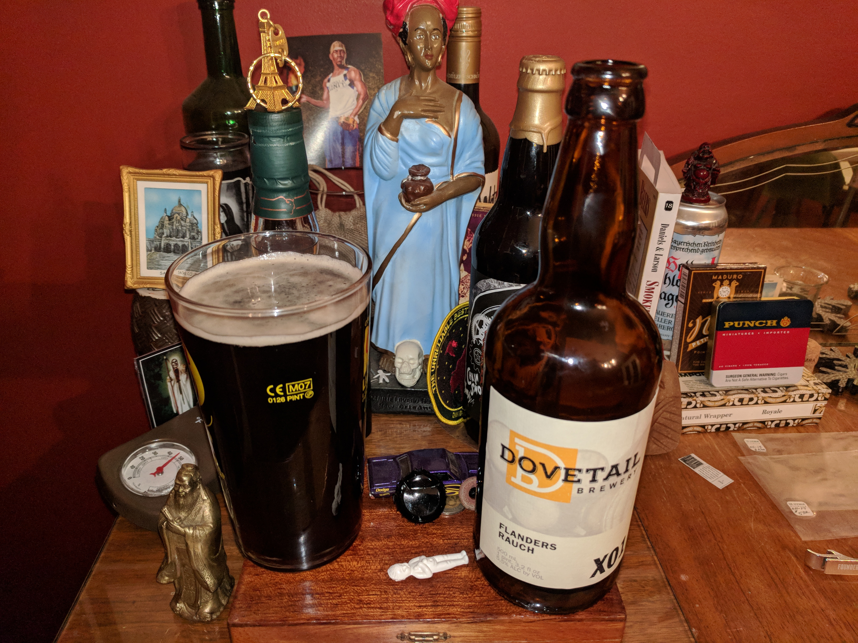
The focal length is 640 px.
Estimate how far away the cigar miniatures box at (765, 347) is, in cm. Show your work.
Edge pixels: (707, 343), (807, 343)
Real span ≈ 8.9 cm
Apparent span = 807 - 707 = 100 px
Distance from the camera = focal length · real span / apparent span = 640 · 8.9 / 100 = 57.0 cm
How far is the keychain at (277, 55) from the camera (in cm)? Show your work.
Edge pixels: (263, 8), (254, 108)
Real span ≈ 5.7 cm
Apparent span = √((263 - 254)² + (108 - 8)²) = 100 px
Distance from the camera = focal length · real span / apparent span = 640 · 5.7 / 100 = 36.5 cm
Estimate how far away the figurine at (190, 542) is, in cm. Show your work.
Edge pixels: (181, 466), (211, 620)
Real span ≈ 8.8 cm
Apparent span = √((211 - 181)² + (620 - 466)²) = 157 px
Distance from the camera = focal length · real span / apparent span = 640 · 8.8 / 157 = 35.9 cm
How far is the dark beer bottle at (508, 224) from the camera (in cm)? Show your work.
Edge pixels: (542, 55), (473, 440)
Real span ≈ 28.6 cm
Apparent span = √((542 - 473)² + (440 - 55)²) = 391 px
Distance from the camera = focal length · real span / apparent span = 640 · 28.6 / 391 = 46.8 cm
